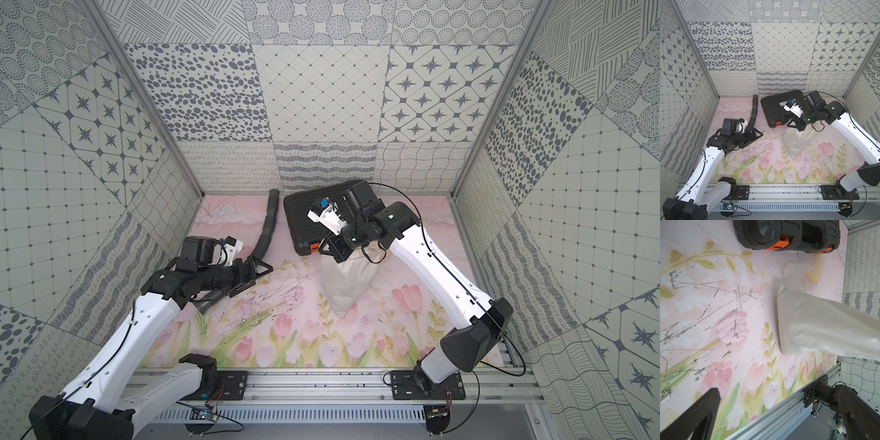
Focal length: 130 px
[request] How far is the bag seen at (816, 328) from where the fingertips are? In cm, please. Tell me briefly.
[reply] Distance from the fingertips to the bag seen at (816, 328): 20.1cm.
